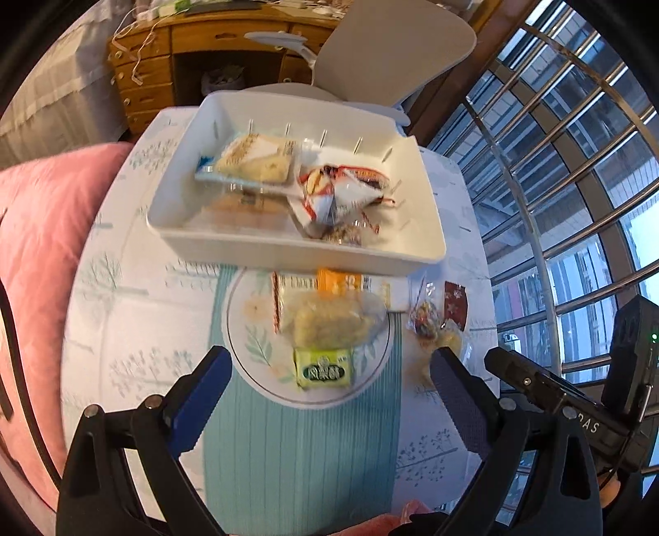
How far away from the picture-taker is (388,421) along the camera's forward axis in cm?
26.7

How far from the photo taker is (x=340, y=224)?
1.009ft

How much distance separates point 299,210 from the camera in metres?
0.273

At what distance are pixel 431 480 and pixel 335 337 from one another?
25.8cm

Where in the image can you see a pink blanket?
[37, 231]

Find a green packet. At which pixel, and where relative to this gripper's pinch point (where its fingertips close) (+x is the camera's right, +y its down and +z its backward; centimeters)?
(323, 368), offset (-0.5, 5.8, -12.5)

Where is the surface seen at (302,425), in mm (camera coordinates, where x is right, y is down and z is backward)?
(-29, 158, -243)

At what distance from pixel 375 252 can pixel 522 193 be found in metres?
0.482

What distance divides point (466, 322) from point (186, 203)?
1.395 feet

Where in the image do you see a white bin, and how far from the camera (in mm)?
(263,250), 234 mm

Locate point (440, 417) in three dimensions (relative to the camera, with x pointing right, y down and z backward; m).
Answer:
(0.151, 0.186, -0.284)

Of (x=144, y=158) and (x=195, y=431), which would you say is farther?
(x=144, y=158)

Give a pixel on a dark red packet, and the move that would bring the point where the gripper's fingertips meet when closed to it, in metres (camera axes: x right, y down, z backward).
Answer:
[454,304], offset (0.183, 0.002, -0.205)

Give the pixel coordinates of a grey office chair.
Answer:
(383, 45)

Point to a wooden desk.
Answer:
(165, 53)

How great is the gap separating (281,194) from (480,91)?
0.788m

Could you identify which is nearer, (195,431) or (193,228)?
(195,431)

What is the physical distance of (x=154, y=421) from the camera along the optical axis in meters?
0.057

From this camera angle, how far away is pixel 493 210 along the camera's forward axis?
4.506ft

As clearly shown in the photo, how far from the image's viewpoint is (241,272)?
282 mm

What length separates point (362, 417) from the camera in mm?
262

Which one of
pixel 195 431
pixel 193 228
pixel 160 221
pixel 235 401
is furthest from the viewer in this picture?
pixel 193 228

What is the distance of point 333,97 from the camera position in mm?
736
